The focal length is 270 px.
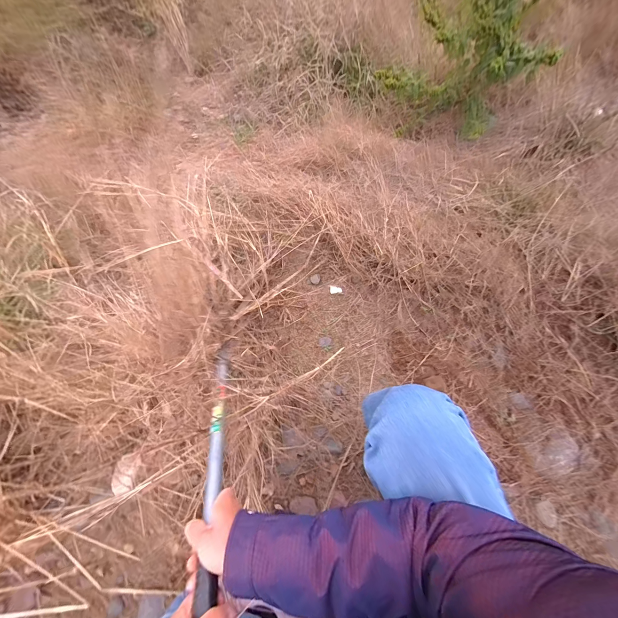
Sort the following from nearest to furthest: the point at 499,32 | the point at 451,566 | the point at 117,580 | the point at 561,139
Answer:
the point at 451,566
the point at 117,580
the point at 499,32
the point at 561,139

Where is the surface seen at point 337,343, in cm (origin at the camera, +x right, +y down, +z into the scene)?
(10.0, 11.7, 93.4)

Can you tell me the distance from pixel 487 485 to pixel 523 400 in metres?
0.622

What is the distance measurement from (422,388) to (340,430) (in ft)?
1.508

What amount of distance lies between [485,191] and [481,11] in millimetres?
612

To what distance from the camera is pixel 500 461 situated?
73.9 centimetres

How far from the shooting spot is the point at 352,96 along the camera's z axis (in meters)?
1.644

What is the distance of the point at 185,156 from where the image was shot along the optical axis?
1.406 meters

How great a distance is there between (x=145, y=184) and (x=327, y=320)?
0.949 m

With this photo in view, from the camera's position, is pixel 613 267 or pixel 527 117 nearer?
pixel 613 267

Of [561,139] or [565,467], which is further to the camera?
[561,139]

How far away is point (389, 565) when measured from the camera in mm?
287

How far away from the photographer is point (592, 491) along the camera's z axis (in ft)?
2.302

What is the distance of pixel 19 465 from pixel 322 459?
0.691 metres

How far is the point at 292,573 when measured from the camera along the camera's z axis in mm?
300

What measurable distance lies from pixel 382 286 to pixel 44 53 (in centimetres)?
226.7

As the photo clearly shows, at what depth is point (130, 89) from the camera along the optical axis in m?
1.558

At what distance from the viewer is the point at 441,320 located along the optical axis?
934mm

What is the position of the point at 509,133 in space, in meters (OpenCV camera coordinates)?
(1.119, -0.979, 1.516)

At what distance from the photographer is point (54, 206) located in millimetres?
1033

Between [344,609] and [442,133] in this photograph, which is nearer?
[344,609]

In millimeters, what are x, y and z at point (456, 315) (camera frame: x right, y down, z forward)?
(518, 24, 952)

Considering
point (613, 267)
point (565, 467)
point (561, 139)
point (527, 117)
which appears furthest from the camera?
point (527, 117)
